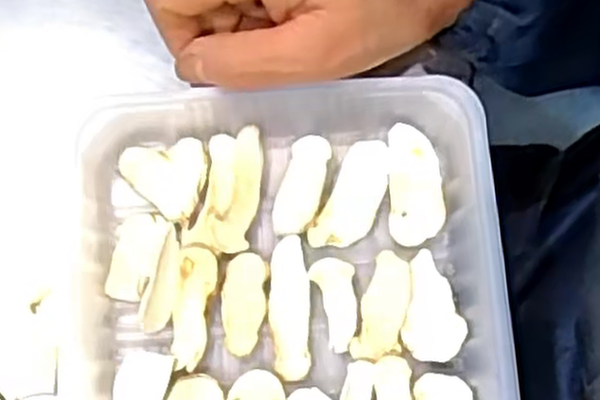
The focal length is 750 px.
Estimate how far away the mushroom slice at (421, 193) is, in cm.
29.8
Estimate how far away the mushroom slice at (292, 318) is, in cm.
28.8
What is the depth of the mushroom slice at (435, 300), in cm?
29.0
